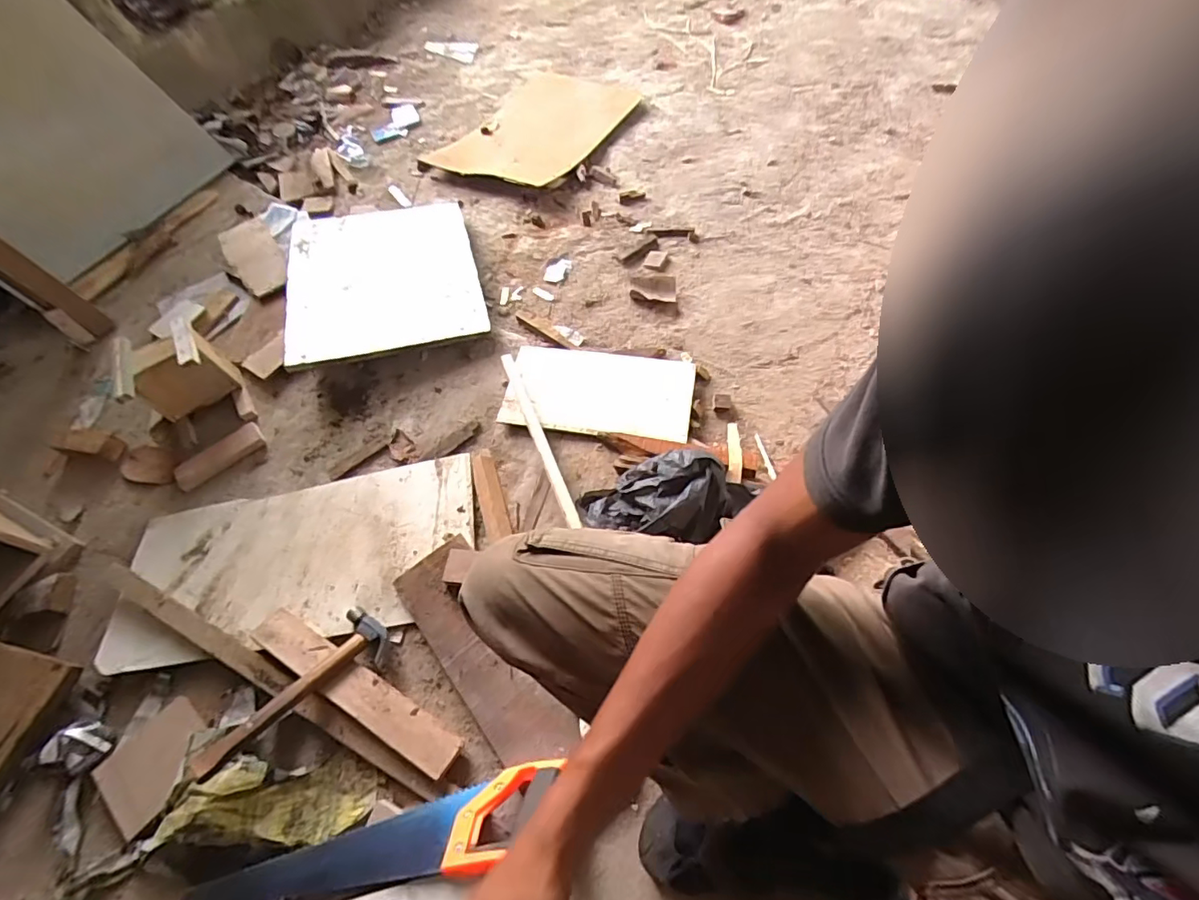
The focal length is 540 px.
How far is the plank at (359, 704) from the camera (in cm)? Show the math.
Edges: (264, 620), (452, 765)
Physical size parallel to the image plane ≈ 32.0 cm
Apparent size = √((452 - 264)² + (765 - 620)²) = 237 px
Depth = focal length × physical size / apparent size = 540 × 32.0 / 237 = 72.9 cm
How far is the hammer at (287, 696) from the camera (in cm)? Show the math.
Edges: (201, 782), (380, 623)
Physical size parallel to the image plane ≈ 31.2 cm
Apparent size = √((380 - 201)² + (782 - 623)²) = 239 px
Depth = focal length × physical size / apparent size = 540 × 31.2 / 239 = 70.5 cm
